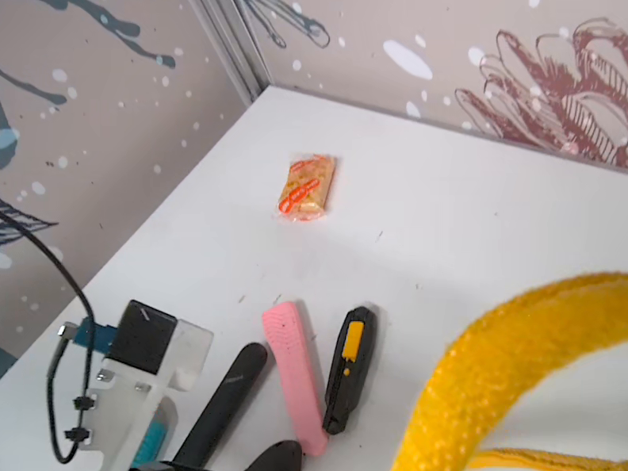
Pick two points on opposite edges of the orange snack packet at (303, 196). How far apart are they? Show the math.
Actual span ~ 7.5 cm
Opposite edges: (299, 219), (313, 154)
Apparent span = sqrt((313 - 299)**2 + (219 - 154)**2) = 66 px
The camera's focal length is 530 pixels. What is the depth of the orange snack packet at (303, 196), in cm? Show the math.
Distance = focal length * actual span / apparent span = 530 * 7.5 / 66 = 60.2 cm
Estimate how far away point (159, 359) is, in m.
0.264
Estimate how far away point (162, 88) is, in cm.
67.9
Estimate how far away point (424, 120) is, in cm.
66.9
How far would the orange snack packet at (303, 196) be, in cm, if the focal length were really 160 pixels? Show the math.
Distance = focal length * actual span / apparent span = 160 * 7.5 / 66 = 18.2 cm
